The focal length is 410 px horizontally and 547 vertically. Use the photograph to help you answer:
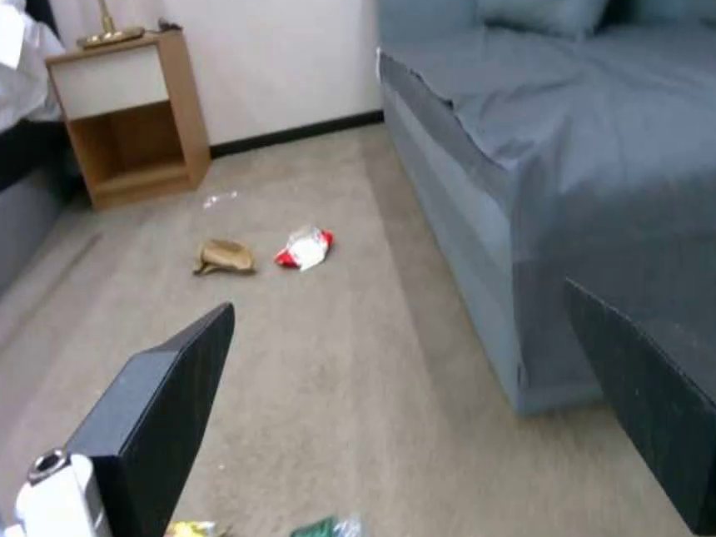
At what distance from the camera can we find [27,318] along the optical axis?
1.082m

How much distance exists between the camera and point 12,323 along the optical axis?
42.19 inches

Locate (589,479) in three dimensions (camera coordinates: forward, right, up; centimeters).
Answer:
(53.8, 30.6, -20.9)

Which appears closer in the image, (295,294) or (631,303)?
(631,303)

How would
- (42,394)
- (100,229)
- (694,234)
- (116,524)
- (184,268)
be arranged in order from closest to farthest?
(116,524) → (694,234) → (42,394) → (184,268) → (100,229)

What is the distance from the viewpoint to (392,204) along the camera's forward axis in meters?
1.256

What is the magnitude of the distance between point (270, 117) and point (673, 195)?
65.85 inches

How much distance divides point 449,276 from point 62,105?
4.695 feet

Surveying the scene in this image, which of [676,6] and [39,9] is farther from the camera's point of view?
[39,9]

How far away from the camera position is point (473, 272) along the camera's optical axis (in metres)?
0.697

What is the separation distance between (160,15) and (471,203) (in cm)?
160.6

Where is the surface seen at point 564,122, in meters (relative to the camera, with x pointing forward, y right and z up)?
(0.514, 0.263, 0.139)

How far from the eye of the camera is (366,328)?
84.7 centimetres

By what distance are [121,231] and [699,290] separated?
5.043 feet

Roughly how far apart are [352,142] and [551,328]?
139.4 cm

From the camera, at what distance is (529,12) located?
3.864ft

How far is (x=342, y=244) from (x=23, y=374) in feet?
2.469

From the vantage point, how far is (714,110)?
0.520 meters

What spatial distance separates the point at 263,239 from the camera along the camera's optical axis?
1214 millimetres

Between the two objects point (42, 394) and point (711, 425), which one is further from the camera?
point (42, 394)

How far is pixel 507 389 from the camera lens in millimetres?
624

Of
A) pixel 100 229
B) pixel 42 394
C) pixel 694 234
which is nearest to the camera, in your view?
pixel 694 234

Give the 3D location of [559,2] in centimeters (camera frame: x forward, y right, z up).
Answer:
(106.8, 53.8, 53.1)
